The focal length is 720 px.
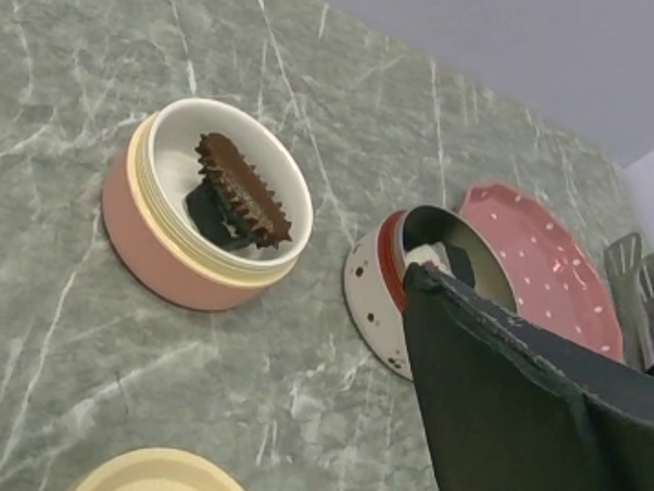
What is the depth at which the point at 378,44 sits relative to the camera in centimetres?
72.0

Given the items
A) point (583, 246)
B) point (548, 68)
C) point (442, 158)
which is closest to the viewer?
point (442, 158)

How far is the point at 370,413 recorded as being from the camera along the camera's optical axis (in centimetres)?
45.6

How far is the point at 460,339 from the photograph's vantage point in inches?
4.67

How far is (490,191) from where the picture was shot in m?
0.67

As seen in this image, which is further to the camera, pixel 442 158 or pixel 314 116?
pixel 442 158

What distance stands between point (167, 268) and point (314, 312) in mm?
129

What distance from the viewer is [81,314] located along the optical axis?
0.35m

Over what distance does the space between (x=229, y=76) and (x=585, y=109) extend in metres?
0.54

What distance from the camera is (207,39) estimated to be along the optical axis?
53.8 centimetres

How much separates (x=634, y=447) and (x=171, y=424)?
31.3 centimetres

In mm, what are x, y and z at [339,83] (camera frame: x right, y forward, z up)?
(11, 634, 143)

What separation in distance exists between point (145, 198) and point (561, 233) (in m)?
0.47

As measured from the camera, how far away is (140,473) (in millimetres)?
318

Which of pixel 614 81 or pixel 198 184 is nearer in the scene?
pixel 198 184

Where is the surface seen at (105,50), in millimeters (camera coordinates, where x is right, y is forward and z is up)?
(-148, 457, 130)

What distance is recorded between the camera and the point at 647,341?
0.76 m

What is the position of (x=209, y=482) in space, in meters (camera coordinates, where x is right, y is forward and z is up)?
(-0.055, 0.337, -0.110)

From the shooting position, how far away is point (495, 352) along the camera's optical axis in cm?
10.4

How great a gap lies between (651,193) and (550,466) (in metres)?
0.99

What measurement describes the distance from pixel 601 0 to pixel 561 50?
6.8 centimetres

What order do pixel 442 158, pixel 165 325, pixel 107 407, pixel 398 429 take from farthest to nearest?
1. pixel 442 158
2. pixel 398 429
3. pixel 165 325
4. pixel 107 407
